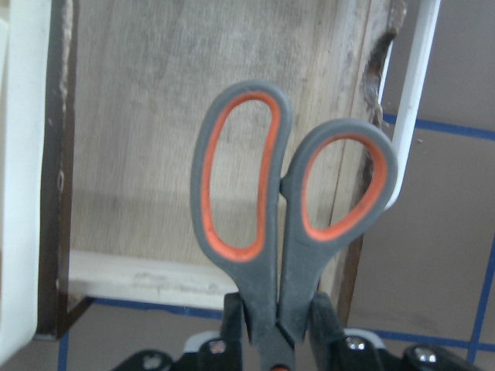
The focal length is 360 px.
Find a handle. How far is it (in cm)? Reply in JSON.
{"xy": [251, 264], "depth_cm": 13.8}
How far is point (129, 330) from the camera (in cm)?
40.9
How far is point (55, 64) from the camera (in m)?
0.168
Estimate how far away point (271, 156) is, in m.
0.137
